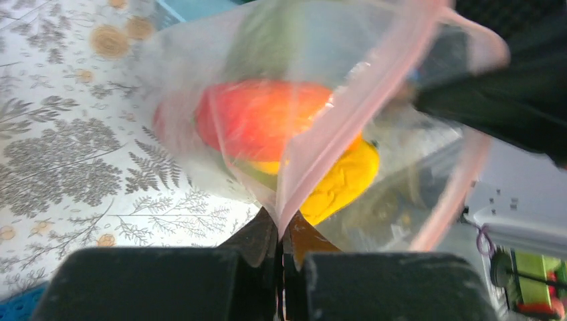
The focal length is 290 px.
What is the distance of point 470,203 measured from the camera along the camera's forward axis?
78.7 centimetres

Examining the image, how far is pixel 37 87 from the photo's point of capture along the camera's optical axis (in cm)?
32.0

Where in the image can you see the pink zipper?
(334, 127)

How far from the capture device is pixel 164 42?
38.6 cm

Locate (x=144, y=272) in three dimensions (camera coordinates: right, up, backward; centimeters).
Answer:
(-1.6, -1.2, -3.2)

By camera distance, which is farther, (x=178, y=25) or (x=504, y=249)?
(x=504, y=249)

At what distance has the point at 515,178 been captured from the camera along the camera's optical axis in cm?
72.7

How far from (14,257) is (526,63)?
18.63 inches

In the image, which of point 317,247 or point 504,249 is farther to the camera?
point 504,249

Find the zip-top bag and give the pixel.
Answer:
(180, 73)

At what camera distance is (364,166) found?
0.480 feet

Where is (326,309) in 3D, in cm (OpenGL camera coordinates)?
(0.4, -1.5, -3.0)

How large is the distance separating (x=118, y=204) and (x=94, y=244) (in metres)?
0.053

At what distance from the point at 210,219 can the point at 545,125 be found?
14.93 inches

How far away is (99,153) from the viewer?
0.351m

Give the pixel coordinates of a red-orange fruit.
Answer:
(261, 120)

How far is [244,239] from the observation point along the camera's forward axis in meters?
0.087

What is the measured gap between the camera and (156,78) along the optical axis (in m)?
0.382

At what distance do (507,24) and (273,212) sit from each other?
714 millimetres

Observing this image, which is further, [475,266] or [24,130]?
[475,266]
